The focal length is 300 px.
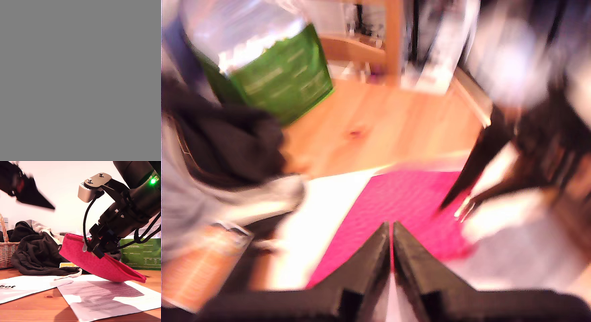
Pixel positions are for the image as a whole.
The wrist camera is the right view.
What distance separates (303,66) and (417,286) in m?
0.48

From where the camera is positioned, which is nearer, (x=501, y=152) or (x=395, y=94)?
(x=501, y=152)

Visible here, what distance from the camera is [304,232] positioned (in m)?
0.38

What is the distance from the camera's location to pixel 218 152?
1.291 ft

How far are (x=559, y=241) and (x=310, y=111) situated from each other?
1.392 ft

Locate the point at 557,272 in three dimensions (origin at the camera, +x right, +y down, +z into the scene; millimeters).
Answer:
(175, 107, 303)

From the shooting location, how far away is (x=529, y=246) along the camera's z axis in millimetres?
325

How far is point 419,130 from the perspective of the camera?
18.67 inches

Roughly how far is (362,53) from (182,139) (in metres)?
0.41

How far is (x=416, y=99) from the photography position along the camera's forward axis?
1.751ft

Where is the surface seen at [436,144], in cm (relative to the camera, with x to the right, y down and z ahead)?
(8.3, -3.1, 45.1)

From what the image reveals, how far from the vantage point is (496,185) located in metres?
0.23

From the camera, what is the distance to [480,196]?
23.4 cm

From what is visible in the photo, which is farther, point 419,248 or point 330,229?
point 330,229

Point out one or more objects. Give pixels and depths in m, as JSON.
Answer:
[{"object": "zip bag", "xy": [402, 202], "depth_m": 0.343}]

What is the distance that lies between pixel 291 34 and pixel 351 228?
1.040 feet

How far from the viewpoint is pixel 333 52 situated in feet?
2.28

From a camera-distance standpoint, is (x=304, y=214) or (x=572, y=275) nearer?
(x=572, y=275)
